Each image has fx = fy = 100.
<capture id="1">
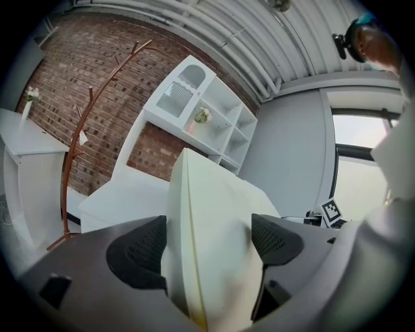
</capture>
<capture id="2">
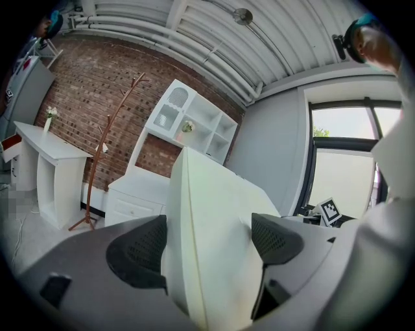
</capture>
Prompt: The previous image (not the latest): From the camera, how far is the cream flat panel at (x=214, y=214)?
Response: 3.4 inches.

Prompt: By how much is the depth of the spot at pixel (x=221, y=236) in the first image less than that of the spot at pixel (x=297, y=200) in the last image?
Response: 25.2 inches.

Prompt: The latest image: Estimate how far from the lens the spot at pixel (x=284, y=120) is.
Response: 39.8 inches.

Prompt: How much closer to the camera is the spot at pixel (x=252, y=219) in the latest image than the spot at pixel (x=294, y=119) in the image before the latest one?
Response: 33.8 inches.

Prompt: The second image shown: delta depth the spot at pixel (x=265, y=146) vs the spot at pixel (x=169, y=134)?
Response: 8.9 inches.

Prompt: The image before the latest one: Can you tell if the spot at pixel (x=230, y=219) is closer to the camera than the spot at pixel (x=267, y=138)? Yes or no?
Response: Yes.

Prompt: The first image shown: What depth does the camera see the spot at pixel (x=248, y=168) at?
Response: 49.7 inches.

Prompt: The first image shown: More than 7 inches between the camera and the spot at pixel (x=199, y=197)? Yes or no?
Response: No.

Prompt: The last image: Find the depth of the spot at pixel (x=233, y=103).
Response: 64.4 inches.

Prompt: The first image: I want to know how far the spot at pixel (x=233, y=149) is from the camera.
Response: 47.2 inches.

